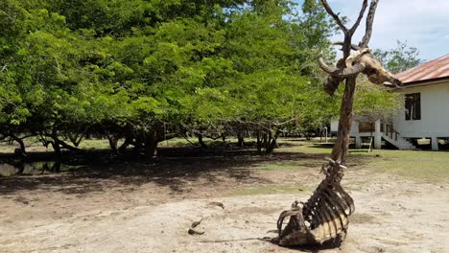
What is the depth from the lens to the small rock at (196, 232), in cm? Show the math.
Edge pixels: (187, 231), (204, 233)
Actual size across the view ≈ 25.2 cm
Apparent size = √((204 - 187)² + (233 - 231)²) = 17 px
Focal length ≈ 460 px
Distance = focal length × actual size / apparent size = 460 × 25.2 / 17 = 681.9 cm
